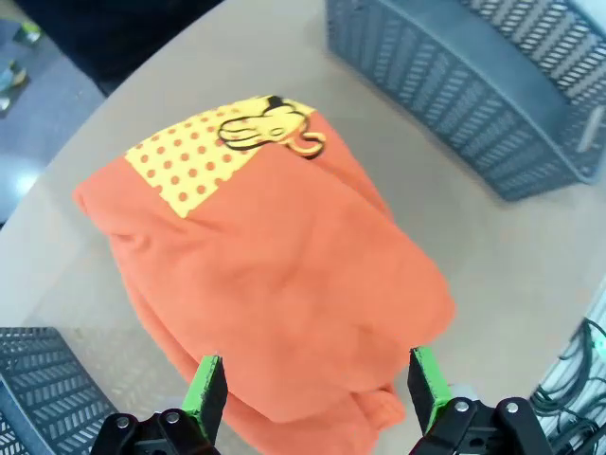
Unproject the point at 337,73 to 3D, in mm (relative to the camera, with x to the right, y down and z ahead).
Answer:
(39, -164, 342)

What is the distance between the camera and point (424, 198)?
1.052 ft

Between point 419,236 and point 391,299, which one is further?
point 419,236

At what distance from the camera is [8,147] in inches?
49.69

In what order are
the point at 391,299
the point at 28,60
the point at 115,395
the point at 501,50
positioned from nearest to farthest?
the point at 391,299, the point at 115,395, the point at 501,50, the point at 28,60

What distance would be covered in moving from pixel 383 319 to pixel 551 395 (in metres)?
0.470

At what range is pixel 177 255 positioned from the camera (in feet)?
0.636

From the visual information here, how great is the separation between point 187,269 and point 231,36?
0.292 m

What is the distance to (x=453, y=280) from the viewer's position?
1.013ft

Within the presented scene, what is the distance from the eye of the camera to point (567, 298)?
11.96 inches

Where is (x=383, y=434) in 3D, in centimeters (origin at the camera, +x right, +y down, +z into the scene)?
(8.1, 20.3, 28.8)

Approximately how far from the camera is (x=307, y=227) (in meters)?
0.213

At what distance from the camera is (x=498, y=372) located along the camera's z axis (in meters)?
0.294

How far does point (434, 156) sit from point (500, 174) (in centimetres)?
7.1

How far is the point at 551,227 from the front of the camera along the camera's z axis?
1.032 ft

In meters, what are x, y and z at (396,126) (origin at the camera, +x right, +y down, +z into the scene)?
(0.097, -0.102, 0.331)

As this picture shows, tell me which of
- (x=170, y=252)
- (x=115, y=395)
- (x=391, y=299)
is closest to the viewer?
(x=170, y=252)

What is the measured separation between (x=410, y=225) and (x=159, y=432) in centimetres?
28.3

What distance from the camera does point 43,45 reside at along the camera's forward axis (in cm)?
135.2

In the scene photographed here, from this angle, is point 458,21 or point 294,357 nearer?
point 294,357

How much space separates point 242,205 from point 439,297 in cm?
15.0

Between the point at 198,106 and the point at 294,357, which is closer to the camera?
the point at 294,357

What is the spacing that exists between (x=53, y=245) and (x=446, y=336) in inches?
16.93
